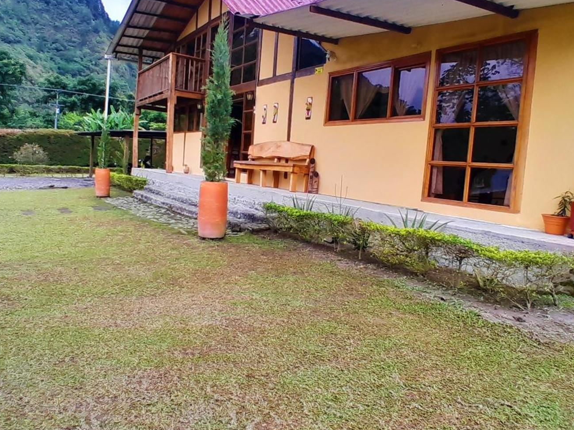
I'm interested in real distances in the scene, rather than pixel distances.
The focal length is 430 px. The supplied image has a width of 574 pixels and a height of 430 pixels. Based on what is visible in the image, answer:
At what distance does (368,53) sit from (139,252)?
4.95 m

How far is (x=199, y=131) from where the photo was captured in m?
12.7

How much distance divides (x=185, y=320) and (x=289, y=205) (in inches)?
164

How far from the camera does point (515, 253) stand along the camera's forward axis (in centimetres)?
404

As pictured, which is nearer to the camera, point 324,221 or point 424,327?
point 424,327

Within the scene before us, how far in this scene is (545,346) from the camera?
3.20 meters

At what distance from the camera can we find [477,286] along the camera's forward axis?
4.39m

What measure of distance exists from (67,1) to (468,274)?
194 ft

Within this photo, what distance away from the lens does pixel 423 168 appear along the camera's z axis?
20.9 feet

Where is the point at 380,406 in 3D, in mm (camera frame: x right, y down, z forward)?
(488, 999, 2320)

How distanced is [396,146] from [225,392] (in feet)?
17.3

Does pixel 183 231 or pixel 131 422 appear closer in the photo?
pixel 131 422

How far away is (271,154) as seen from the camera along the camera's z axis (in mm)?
9224

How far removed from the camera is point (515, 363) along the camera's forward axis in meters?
2.89

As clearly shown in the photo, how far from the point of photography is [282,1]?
31.7 feet

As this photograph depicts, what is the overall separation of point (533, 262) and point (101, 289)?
396cm

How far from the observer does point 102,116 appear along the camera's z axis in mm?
26941

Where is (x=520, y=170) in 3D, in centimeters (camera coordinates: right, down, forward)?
(288, -56, 533)

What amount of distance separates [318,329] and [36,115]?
37.8 metres

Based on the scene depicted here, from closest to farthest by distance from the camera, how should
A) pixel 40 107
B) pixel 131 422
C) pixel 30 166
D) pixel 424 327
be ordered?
pixel 131 422
pixel 424 327
pixel 30 166
pixel 40 107

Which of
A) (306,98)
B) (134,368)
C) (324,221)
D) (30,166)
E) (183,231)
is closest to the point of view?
(134,368)

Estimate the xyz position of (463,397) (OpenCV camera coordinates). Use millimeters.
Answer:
(971, 1001, 2456)

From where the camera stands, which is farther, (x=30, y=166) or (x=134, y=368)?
(x=30, y=166)
